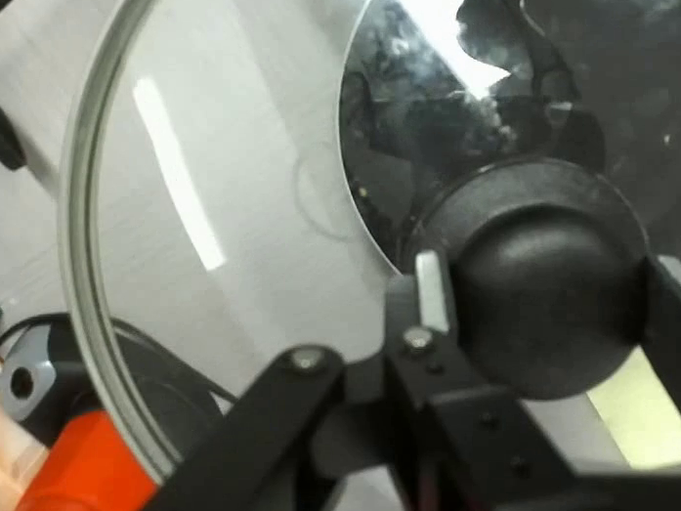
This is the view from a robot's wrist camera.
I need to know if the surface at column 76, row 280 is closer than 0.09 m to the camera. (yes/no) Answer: no
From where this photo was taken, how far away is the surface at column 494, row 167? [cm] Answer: 18.2 cm
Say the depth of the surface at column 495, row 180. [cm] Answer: 17.8 cm
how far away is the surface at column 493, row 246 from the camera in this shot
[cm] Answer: 16.3 cm
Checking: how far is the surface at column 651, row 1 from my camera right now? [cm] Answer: 19.2 cm
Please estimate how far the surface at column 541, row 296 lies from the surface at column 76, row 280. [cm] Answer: 14.3 cm
